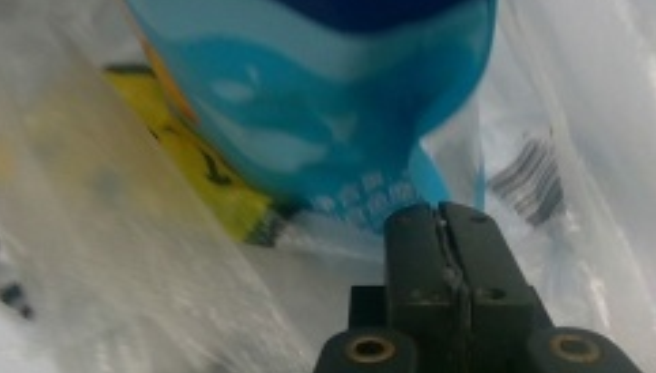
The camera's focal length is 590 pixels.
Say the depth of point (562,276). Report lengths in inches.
It's roughly 5.3 inches from the lens.
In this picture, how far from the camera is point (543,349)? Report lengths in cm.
6.7 centimeters or so.
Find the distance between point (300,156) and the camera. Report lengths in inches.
4.6 inches from the camera.
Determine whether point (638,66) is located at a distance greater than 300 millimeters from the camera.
no
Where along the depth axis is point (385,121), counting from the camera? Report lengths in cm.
That's 10.3 centimeters.
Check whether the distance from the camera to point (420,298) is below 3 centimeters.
no
